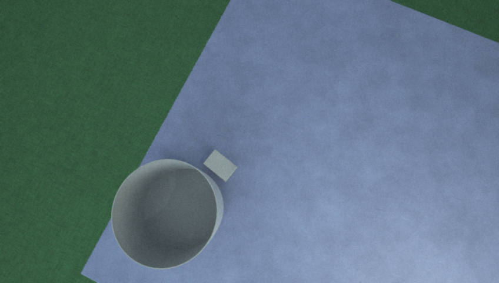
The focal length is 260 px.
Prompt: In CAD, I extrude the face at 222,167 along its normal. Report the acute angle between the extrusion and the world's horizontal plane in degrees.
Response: 90

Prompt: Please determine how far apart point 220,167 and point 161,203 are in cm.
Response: 14.0

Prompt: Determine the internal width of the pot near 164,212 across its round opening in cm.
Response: 16.4

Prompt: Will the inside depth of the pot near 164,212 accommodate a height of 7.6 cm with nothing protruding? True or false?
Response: True

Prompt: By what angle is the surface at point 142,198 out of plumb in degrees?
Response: 2

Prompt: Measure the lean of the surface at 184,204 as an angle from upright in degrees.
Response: 90

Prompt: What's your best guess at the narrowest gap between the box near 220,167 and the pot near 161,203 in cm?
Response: 1.1

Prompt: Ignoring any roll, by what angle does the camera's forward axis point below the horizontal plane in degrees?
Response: 79

